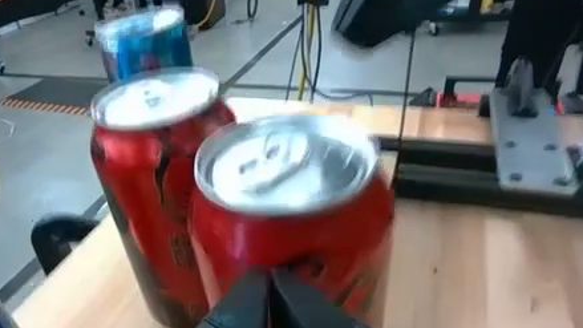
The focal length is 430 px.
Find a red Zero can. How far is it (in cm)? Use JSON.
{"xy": [158, 112], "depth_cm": 16.7}
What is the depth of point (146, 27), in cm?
23.7
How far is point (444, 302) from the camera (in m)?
0.280
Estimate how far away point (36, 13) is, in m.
5.112
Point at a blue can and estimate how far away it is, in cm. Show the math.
Position in the image: (142, 39)
Opposite edges: (103, 51), (187, 34)
Size in the image = √((187 - 103)² + (51 - 34)²) = 86 px
True size ≈ 4.8 cm
Distance = focal length × true size / size in the image = 430 × 4.8 / 86 = 24.0 cm
